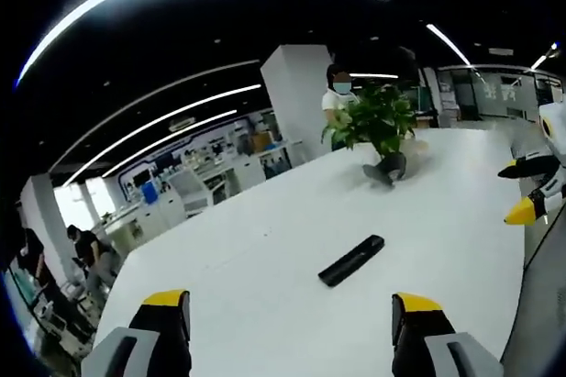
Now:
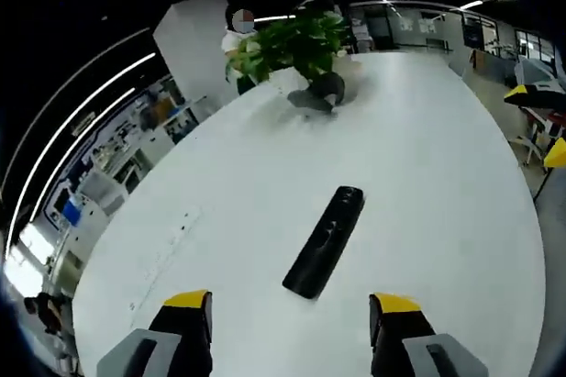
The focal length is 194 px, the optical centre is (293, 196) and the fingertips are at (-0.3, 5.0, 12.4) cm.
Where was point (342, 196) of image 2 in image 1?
[371, 240]
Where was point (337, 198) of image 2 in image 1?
[367, 241]
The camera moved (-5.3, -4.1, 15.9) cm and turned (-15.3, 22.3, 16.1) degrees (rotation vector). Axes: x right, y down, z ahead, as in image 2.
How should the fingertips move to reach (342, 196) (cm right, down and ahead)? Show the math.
Match in image 1: (371, 240)
Lens distortion: too large to triangulate
Depth by eye ≈ 24.2 cm
Right of the camera ≈ 6.3 cm
Down from the camera ≈ 0.1 cm
From the fingertips = (right, down, depth) - fingertips = (6.3, 0.1, 24.2) - (-0.3, 5.0, 12.4) = (6.6, -4.9, 11.8) cm
Would the fingertips close on that exact spot? no
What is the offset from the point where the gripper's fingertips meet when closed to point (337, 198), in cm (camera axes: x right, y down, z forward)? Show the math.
Match in image 1: (367, 241)
Lens distortion: too large to triangulate
Depth by eye ≈ 24.4 cm
Right of the camera = (x - centre x) · depth / focal length = (337 - 293) · 24.4 / 194 = 5.5 cm
Down from the camera = (y - centre y) · depth / focal length = (198 - 196) · 24.4 / 194 = 0.3 cm
From the fingertips = (right, down, depth) - fingertips = (5.5, 0.3, 24.4) - (-0.3, 5.0, 12.4) = (5.8, -4.7, 12.0) cm
Would the fingertips close on that exact spot? no
